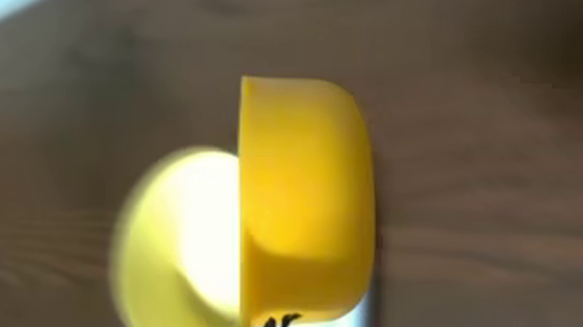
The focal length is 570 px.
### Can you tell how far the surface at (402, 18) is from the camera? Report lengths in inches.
15.3 inches.

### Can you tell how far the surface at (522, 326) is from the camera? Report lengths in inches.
11.6 inches.

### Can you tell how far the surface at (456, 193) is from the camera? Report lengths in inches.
13.1 inches.

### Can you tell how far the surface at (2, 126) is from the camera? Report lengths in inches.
24.9 inches.

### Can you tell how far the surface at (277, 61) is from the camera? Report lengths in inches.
17.1 inches.

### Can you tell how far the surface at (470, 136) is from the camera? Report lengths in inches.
13.3 inches.

